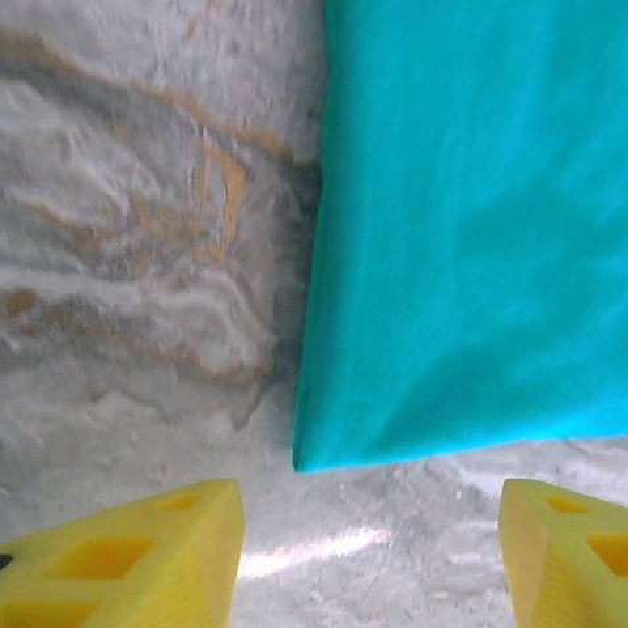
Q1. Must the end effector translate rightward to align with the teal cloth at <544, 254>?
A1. yep

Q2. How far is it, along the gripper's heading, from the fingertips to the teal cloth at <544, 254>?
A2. Approximately 0.082 m.

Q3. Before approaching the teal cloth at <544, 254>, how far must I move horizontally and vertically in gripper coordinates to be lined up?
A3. Right: 0.053 m, up: 0.020 m.

